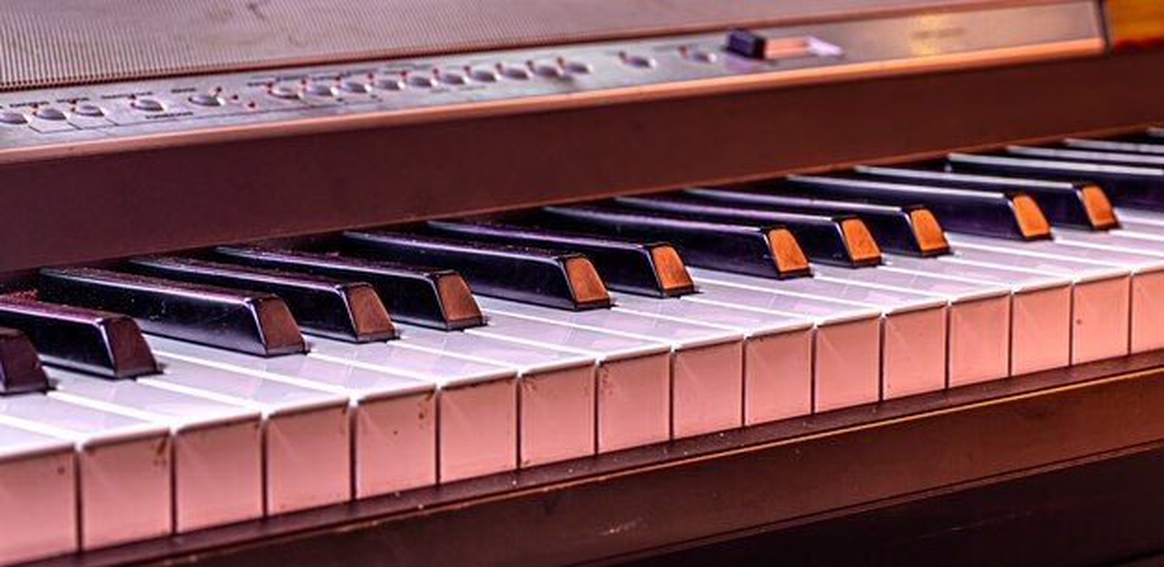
Can you measure the slider control seen at column 778, row 45 to the white piano key seen at column 374, row 413?
A) 26.9 cm
B) 18.0 cm
Answer: A
I'm wondering how far the black piano key seen at column 939, row 201 is from the spot at pixel column 1112, row 71.
A) 3.0 cm
B) 14.2 cm
C) 30.9 cm
D) 6.5 cm
Answer: B
Depth to the slider control, please.
A) 53.7 cm
B) 79.6 cm
Answer: B
The white piano key seen at column 374, row 413 vs the black piano key seen at column 939, row 201, which is nearer the lens?
A) the black piano key
B) the white piano key
Answer: B
Camera-to-spot at pixel column 82, row 404 range?
A) 79.4 cm
B) 55.9 cm
C) 39.4 cm
Answer: B
